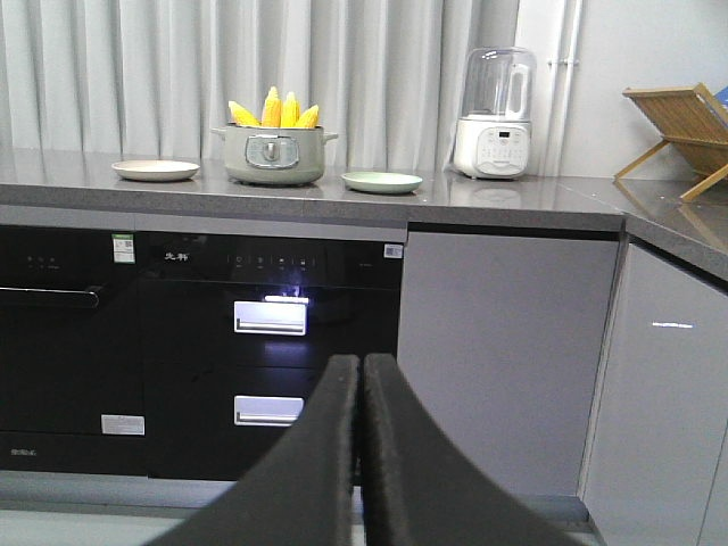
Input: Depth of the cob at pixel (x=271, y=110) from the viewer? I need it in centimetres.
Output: Around 143.4 cm
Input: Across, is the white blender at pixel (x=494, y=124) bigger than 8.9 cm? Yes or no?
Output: Yes
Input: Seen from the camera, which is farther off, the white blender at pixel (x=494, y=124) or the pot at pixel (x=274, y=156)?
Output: The white blender
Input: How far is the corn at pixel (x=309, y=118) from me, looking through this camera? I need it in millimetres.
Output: Around 1417 mm
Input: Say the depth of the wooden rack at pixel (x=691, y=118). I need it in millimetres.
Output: Around 1464 mm
